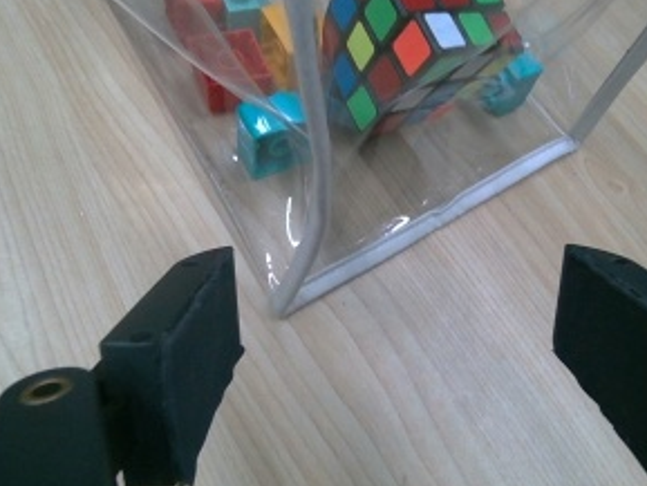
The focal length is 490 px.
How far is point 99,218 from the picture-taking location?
0.218 m

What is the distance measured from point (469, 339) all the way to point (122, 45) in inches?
8.97

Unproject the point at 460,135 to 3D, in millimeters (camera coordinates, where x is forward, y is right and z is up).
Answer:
(268, 77, 60)

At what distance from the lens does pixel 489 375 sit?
215mm

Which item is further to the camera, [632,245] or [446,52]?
[632,245]

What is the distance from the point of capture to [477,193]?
0.818ft

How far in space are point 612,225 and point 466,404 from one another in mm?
137

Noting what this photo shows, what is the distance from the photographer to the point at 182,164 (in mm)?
235

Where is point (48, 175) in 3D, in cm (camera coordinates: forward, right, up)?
(22.3, -12.1, 3.0)

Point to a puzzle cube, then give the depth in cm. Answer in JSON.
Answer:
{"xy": [408, 48], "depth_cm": 17.9}

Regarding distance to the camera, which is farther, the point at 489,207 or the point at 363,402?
the point at 489,207

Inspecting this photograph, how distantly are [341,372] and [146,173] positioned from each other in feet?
0.416

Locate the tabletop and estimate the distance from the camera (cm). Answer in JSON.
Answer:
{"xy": [25, 198], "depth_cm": 21.7}

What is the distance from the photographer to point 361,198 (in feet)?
0.794

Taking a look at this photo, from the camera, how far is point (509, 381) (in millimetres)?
215

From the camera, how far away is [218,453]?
0.613 ft

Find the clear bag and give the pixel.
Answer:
[419, 211]

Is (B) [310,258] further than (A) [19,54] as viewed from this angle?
No

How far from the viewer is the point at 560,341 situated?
3.71 inches

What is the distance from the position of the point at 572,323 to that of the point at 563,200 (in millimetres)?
196
